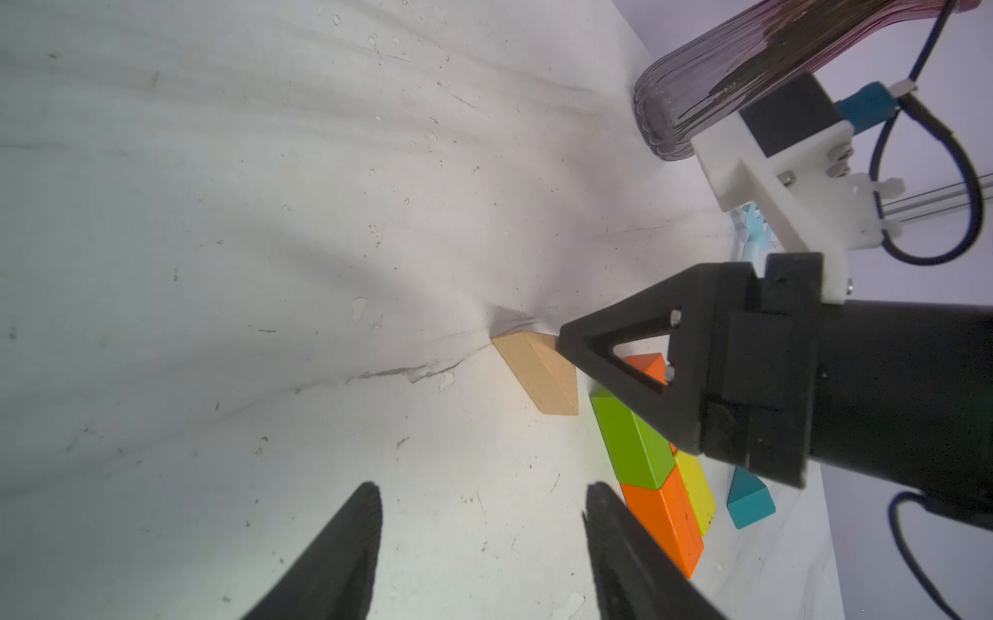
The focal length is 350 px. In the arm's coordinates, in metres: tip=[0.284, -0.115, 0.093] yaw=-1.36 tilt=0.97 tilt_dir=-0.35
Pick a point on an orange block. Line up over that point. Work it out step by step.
Orange block: pixel (663, 511)
Where the gripper would land: (382, 473)
Offset right in the image ≈ 0.179 m
Offset up in the image ≈ -0.033 m
Image right, in the arm's axes = (cos(yaw), sin(yaw)) = (cos(-1.36), sin(-1.36)) = (0.209, -0.978)
Image up, in the arm's axes = (-sin(yaw), cos(yaw)) = (0.978, 0.209)
Move = offset right × image right + offset up × image up = 0.179 × (0.209, -0.978) + (-0.033) × (0.978, 0.209) = (0.005, -0.182) m
New position = tip + move = (0.284, -0.115) + (0.005, -0.182) = (0.289, -0.297) m
Length of the move = √(0.005² + (-0.182)²) = 0.182 m
Lined up before moving (within 0.02 m)? 0.182 ≥ 0.02, so no
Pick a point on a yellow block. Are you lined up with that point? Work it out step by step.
Yellow block: pixel (701, 498)
Where the gripper would land: (382, 473)
Offset right in the image ≈ 0.231 m
Offset up in the image ≈ -0.031 m
Image right, in the arm's axes = (cos(yaw), sin(yaw)) = (cos(-1.36), sin(-1.36)) = (0.209, -0.978)
Image up, in the arm's axes = (-sin(yaw), cos(yaw)) = (0.978, 0.209)
Move = offset right × image right + offset up × image up = 0.231 × (0.209, -0.978) + (-0.031) × (0.978, 0.209) = (0.018, -0.232) m
New position = tip + move = (0.284, -0.115) + (0.018, -0.232) = (0.302, -0.347) m
Length of the move = √(0.018² + (-0.232)²) = 0.233 m
Lined up (within 0.02 m)? 0.233 ≥ 0.02, so no
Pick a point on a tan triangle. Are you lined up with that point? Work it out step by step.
Tan triangle: pixel (543, 371)
Where the gripper would land: (382, 473)
Offset right in the image ≈ 0.079 m
Offset up in the image ≈ 0.044 m
Image right, in the arm's axes = (cos(yaw), sin(yaw)) = (cos(-1.36), sin(-1.36)) = (0.209, -0.978)
Image up, in the arm's axes = (-sin(yaw), cos(yaw)) = (0.978, 0.209)
Move = offset right × image right + offset up × image up = 0.079 × (0.209, -0.978) + 0.044 × (0.978, 0.209) = (0.060, -0.068) m
New position = tip + move = (0.284, -0.115) + (0.060, -0.068) = (0.344, -0.183) m
Length of the move = √(0.060² + (-0.068)²) = 0.091 m
Lined up (within 0.02 m)? 0.091 ≥ 0.02, so no
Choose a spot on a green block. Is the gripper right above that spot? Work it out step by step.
Green block: pixel (639, 450)
Where the gripper would land: (382, 473)
Offset right in the image ≈ 0.160 m
Offset up in the image ≈ 0.003 m
Image right, in the arm's axes = (cos(yaw), sin(yaw)) = (cos(-1.36), sin(-1.36)) = (0.209, -0.978)
Image up, in the arm's axes = (-sin(yaw), cos(yaw)) = (0.978, 0.209)
Move = offset right × image right + offset up × image up = 0.160 × (0.209, -0.978) + 0.003 × (0.978, 0.209) = (0.036, -0.156) m
New position = tip + move = (0.284, -0.115) + (0.036, -0.156) = (0.320, -0.271) m
Length of the move = √(0.036² + (-0.156)²) = 0.160 m
Lined up (within 0.02 m)? 0.160 ≥ 0.02, so no
